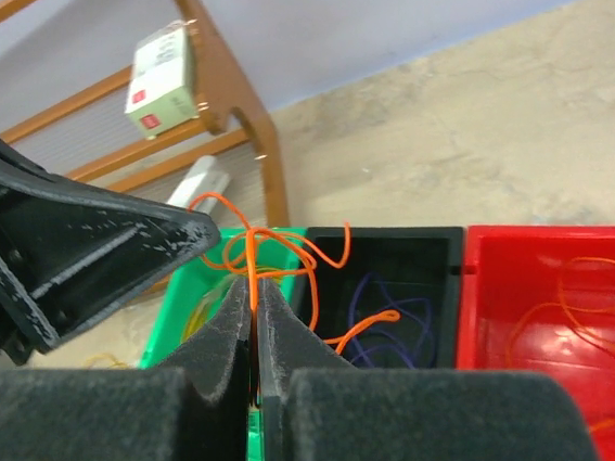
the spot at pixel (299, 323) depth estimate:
10.3 cm
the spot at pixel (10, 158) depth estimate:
18.2 cm
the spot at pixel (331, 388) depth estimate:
3.3 cm
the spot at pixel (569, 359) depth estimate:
34.2 cm
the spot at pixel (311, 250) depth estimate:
37.8 cm
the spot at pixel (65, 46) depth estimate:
49.4 cm
